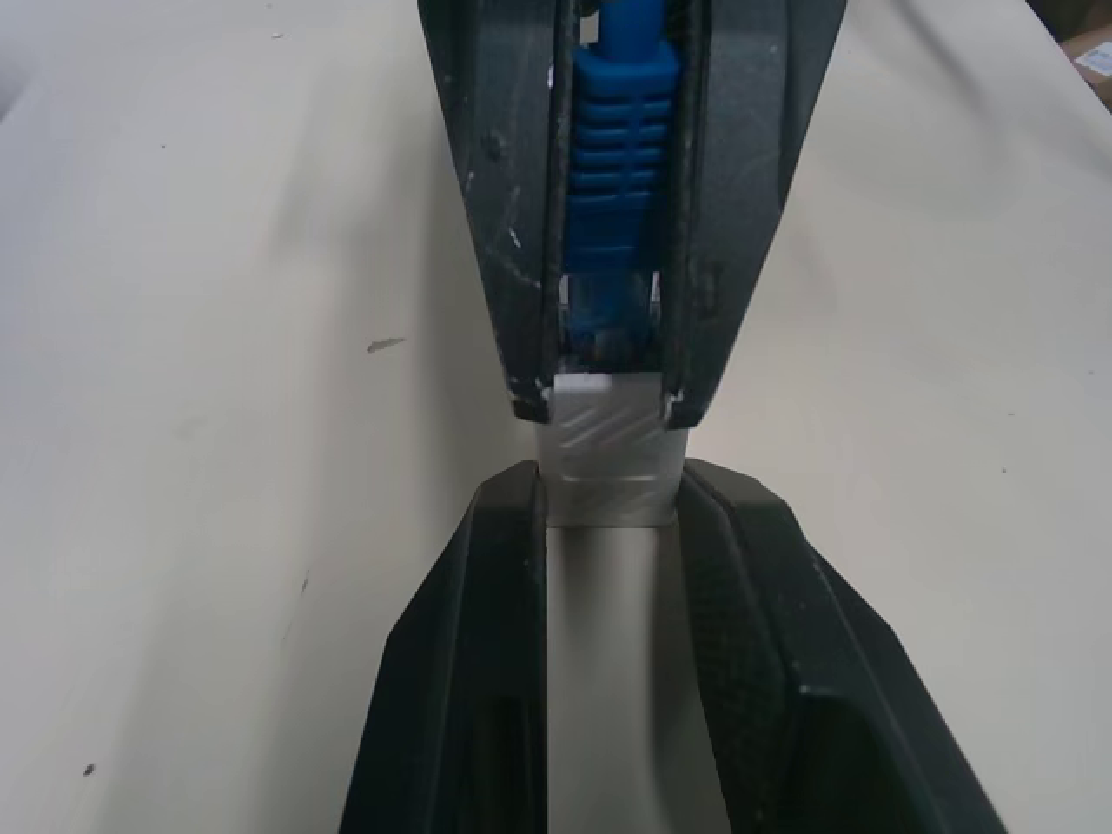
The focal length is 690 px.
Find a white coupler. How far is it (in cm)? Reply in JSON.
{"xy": [607, 456], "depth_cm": 8.6}
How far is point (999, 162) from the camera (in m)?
0.156
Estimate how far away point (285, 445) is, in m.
0.119
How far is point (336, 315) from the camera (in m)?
0.137
